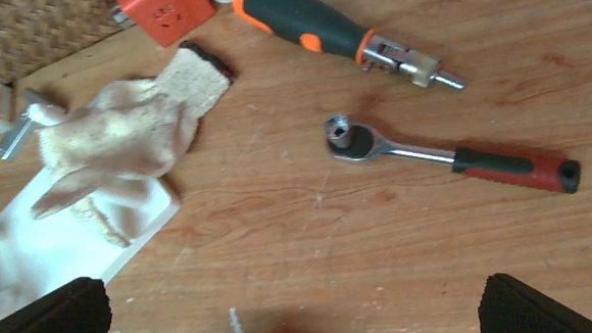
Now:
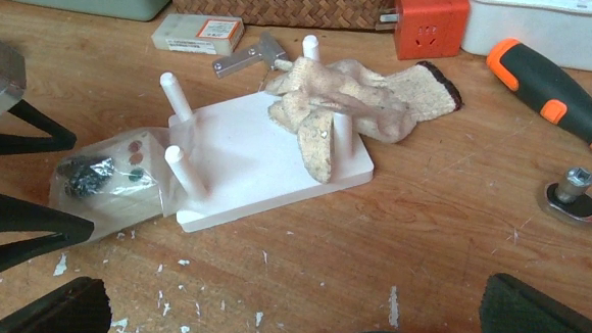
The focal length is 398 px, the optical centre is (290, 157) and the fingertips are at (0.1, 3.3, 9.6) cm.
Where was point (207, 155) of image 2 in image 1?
[25, 262]
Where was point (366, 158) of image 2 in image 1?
[160, 193]
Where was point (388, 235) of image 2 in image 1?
[212, 258]
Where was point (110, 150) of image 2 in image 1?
out of view
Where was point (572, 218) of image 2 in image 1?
[355, 160]
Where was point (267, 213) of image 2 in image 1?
[107, 288]
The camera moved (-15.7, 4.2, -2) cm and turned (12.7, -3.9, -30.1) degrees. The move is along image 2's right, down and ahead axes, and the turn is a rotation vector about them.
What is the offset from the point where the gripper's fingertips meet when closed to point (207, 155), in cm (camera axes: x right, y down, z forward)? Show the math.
Same point in image 1: (25, 262)
Lens distortion: small
Without the rotation = (25, 262) rotated by (-12.7, 3.9, 30.1) degrees = (12, 206)
Parallax in x = 12 - 207 = -195 px
Pixels from centre = 12 - 290 = -278 px
Depth = (focal length * move right - pixels from centre * move ahead) / parallax = (398 * (-15.7) - (-278) * (-2)) / (-195) = (-6248.6 - 556) / (-195) = -6804.6 / (-195) = 34.9 cm
Right of the camera = (x - centre x) * depth / focal length = (207 - 290) * 34.9 / 398 = -7.3 cm
Down from the camera = (y - centre y) * depth / focal length = (155 - 157) * 34.9 / 398 = -0.2 cm
Offset = (right, down, depth) - fingertips = (-7.3, -0.2, 34.9) - (0.1, 3.3, 9.6) = (-7.4, -3.5, 25.3) cm
Between the fingers? no
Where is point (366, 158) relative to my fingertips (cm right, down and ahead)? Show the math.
Same point in image 1: (160, 193)
Lens distortion: small
Without the rotation = (160, 193) rotated by (-12.7, 3.9, 30.1) degrees = (162, 214)
Parallax in x = 162 - 366 = -204 px
Pixels from centre = 162 - 290 = -128 px
Depth = (focal length * move right - pixels from centre * move ahead) / parallax = (398 * (-15.7) - (-128) * (-2)) / (-204) = (-6248.6 - 256) / (-204) = -6504.6 / (-204) = 31.9 cm
Right of the camera = (x - centre x) * depth / focal length = (366 - 290) * 31.9 / 398 = 6.1 cm
Down from the camera = (y - centre y) * depth / focal length = (158 - 157) * 31.9 / 398 = 0.1 cm
Offset = (right, down, depth) - fingertips = (6.1, 0.1, 31.9) - (0.1, 3.3, 9.6) = (6.0, -3.2, 22.3) cm
Between the fingers? no
